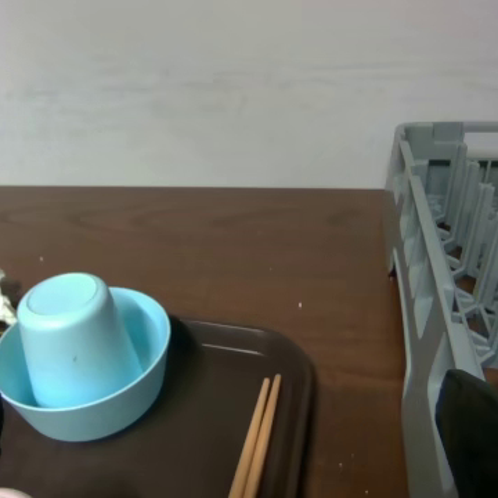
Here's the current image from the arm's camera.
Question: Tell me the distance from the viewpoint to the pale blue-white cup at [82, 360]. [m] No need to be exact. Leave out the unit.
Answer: 0.27

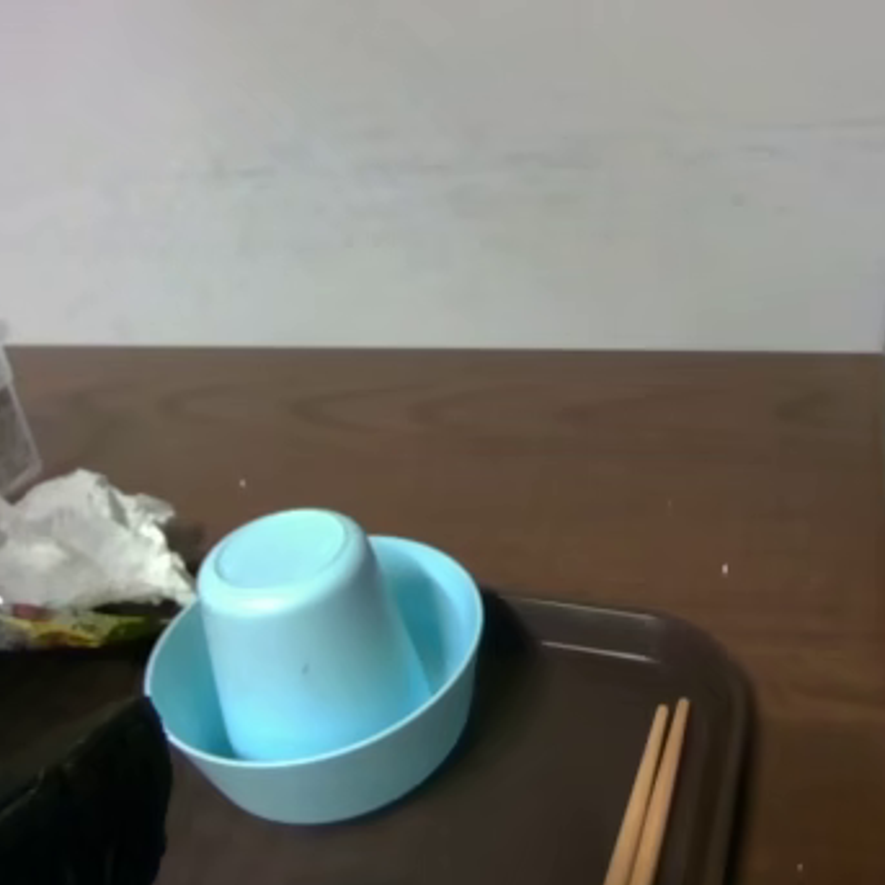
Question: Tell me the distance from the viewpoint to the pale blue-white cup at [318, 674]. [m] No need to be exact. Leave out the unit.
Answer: 0.27

